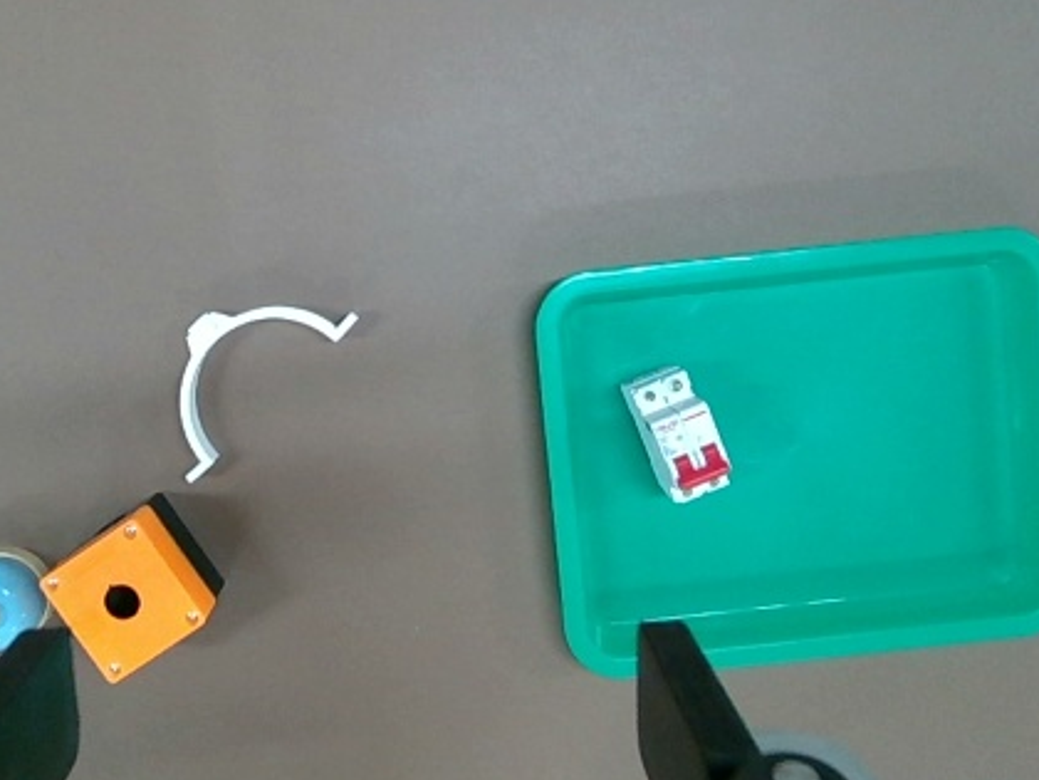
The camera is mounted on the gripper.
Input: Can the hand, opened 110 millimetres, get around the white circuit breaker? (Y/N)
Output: Y
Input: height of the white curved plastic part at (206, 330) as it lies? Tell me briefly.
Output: Its top is 15 millimetres up.
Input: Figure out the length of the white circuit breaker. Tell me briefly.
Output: around 79 millimetres
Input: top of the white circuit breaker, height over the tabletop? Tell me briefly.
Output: Its top is 58 millimetres up.
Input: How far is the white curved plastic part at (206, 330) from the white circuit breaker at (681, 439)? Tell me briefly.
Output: Straight line: 304 millimetres.
